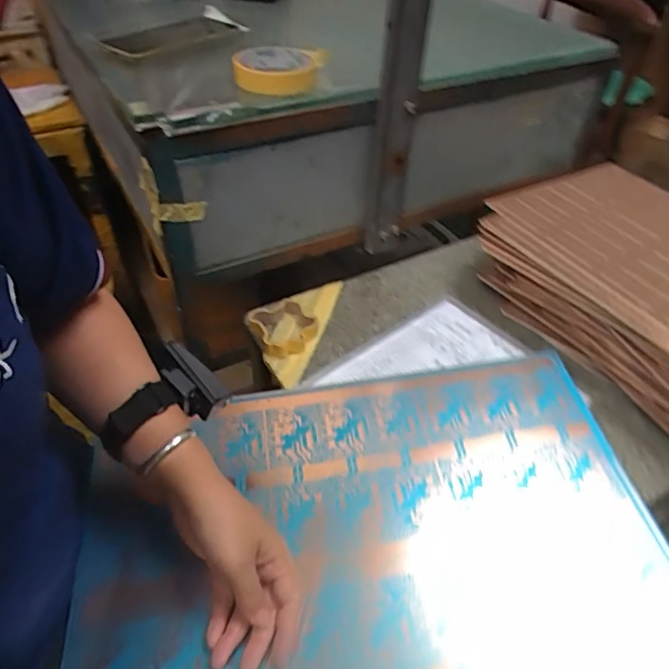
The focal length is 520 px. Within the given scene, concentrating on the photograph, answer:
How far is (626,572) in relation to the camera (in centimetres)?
42.7

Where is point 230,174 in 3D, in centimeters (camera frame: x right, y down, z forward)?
(-10.4, -16.1, 52.0)

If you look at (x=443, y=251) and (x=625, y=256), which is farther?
(x=443, y=251)

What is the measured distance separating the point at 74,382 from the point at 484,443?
1.219ft

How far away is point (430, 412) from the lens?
1.743 feet

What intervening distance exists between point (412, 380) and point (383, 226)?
0.686 ft

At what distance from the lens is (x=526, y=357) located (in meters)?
0.59

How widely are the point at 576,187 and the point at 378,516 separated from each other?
0.52 metres

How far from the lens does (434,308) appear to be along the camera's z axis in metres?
0.66

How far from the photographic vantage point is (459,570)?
1.422 ft

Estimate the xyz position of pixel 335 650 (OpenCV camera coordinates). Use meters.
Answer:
(0.001, 0.242, 0.397)

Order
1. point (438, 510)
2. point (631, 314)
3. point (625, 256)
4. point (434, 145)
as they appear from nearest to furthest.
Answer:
1. point (438, 510)
2. point (631, 314)
3. point (625, 256)
4. point (434, 145)

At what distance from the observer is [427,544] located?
448mm

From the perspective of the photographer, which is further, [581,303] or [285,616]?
[581,303]

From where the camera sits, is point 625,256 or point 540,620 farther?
point 625,256

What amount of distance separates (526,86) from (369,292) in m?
0.33

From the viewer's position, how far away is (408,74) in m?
0.57

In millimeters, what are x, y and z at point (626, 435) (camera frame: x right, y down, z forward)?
(307, 106, 544)

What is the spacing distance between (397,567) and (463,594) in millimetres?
56

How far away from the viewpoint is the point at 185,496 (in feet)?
1.29

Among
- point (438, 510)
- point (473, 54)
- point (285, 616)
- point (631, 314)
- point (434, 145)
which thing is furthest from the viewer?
point (473, 54)

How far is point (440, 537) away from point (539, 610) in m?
0.09

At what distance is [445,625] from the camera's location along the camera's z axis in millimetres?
406
